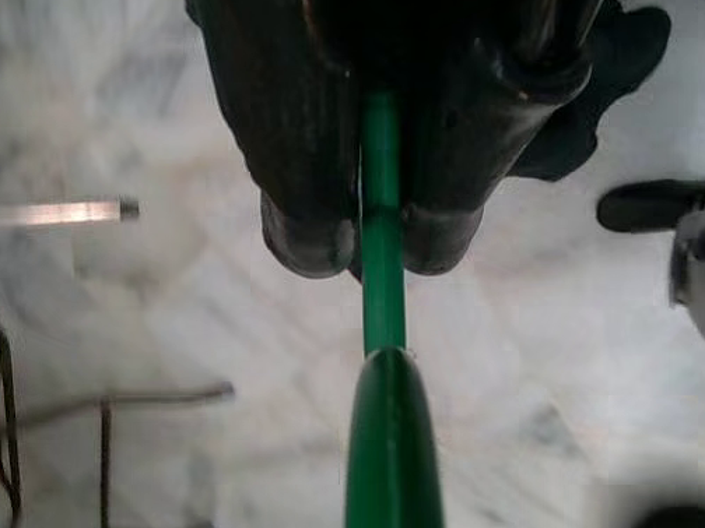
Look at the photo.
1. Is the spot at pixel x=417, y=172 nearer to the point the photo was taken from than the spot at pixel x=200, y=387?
Yes
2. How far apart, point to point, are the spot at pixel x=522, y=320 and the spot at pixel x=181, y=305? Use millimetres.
Roughly 600 mm.
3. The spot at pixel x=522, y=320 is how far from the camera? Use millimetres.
Maybe 836 mm.
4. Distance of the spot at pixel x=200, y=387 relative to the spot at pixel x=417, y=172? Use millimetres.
Around 1061 mm, point to point.
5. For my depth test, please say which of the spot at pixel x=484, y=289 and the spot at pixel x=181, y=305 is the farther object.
The spot at pixel x=181, y=305 is the farther one.
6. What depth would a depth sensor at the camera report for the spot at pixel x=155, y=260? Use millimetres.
It's 993 mm away.
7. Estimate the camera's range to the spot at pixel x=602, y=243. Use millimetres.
The camera is 764 mm from the spot at pixel x=602, y=243.
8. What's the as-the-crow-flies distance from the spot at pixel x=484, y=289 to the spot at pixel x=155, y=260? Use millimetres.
Somewhere around 580 mm.
